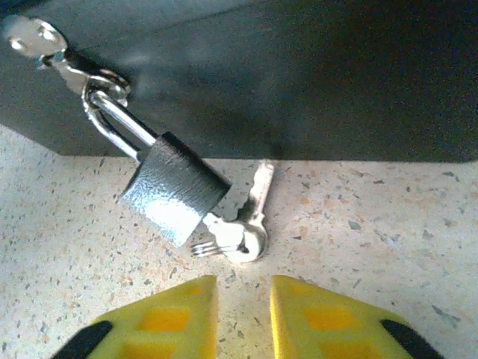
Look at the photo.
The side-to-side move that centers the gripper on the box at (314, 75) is 1.7 centimeters right.
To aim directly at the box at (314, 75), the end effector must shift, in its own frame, up.
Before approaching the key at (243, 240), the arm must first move 0.0 centimeters left and 0.7 centimeters up.
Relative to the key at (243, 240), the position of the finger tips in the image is lower.
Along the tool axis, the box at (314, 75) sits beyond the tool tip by 1.0 centimeters.
